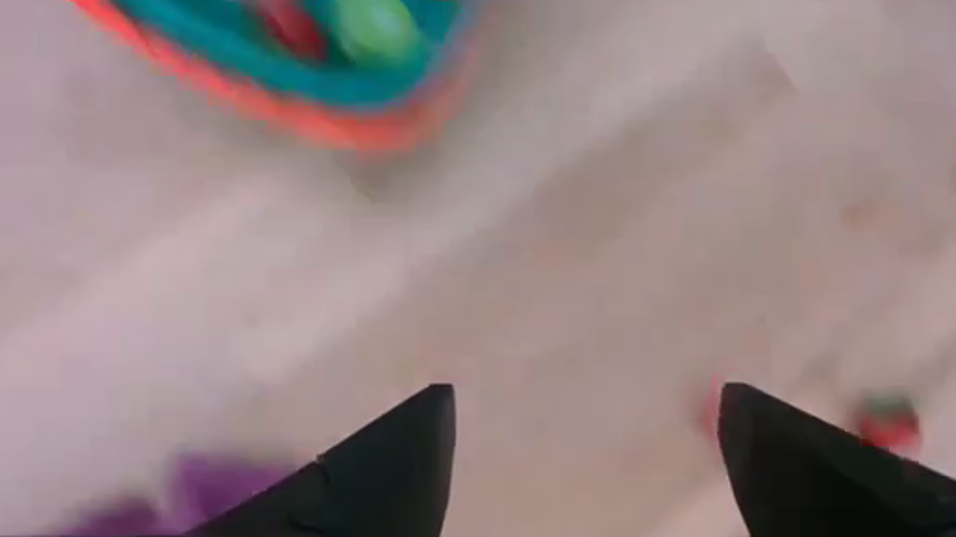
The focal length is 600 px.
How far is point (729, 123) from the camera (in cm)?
36.5
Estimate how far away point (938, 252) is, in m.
0.389
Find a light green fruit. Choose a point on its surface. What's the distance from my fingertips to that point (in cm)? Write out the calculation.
Where the fingertips would meet: at (594, 416), depth ≈ 11.0 cm
Light green fruit: at (378, 36), depth ≈ 30.5 cm
Forward = object depth - fingertip depth = 30.5 - 11.0 = 19.5 cm
Right of the fingertips ≈ -9.2 cm
Down from the fingertips ≈ -16.0 cm
Distance = sqrt(forward^2 + right^2 + down^2) = sqrt(19.5^2 + (-9.2)^2 + (-16.0)^2) = 26.8 cm
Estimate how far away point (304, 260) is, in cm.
31.3
